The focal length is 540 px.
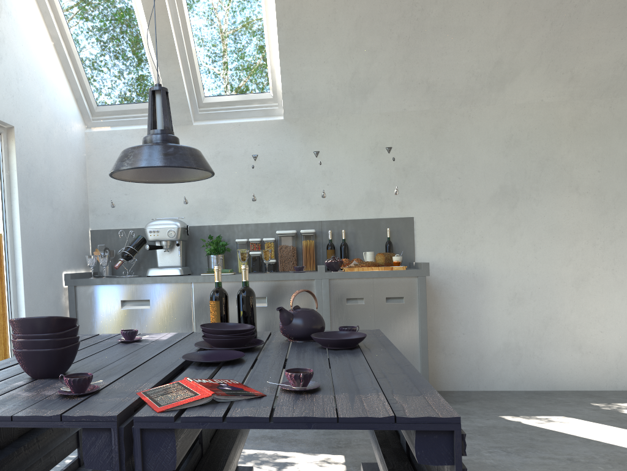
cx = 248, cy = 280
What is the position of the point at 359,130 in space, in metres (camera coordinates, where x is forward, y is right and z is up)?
(4.54, 0.96, 1.28)

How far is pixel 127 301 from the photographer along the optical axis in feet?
14.2

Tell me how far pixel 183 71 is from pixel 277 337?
2.82 meters

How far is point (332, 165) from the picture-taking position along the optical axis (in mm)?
4575

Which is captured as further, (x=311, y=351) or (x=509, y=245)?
(x=509, y=245)

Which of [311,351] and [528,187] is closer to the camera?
[311,351]

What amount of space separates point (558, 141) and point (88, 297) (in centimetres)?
402

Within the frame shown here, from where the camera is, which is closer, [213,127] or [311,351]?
[311,351]

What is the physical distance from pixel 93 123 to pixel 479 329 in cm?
381

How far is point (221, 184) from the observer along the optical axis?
15.4 ft

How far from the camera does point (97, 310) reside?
14.2ft

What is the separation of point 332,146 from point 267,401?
11.7 ft

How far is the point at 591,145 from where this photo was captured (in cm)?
432

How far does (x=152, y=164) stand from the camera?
78.4 inches

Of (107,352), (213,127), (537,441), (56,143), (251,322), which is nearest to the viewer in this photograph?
(107,352)

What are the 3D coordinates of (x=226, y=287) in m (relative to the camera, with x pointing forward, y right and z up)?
(4.18, -0.16, -0.05)

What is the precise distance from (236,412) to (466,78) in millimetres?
3925

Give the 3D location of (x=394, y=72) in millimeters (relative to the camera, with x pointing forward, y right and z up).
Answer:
(4228, 1175, 1649)

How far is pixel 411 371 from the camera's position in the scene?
169cm

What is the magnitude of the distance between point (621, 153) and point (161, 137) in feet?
13.2

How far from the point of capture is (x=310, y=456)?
3143 mm

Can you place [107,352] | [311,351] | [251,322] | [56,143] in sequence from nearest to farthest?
[311,351]
[107,352]
[251,322]
[56,143]

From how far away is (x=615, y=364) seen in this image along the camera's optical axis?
437 centimetres
